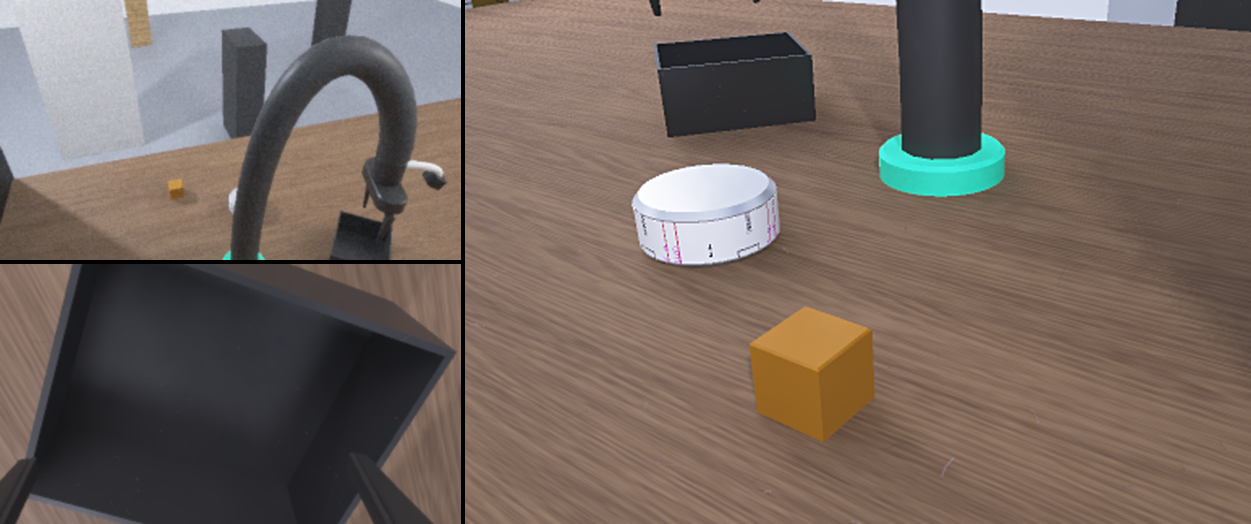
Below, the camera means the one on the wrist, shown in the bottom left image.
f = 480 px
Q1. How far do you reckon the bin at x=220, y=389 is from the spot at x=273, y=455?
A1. 47 millimetres

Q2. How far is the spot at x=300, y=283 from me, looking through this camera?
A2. 176 millimetres

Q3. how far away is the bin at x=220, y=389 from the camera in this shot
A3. 231 millimetres

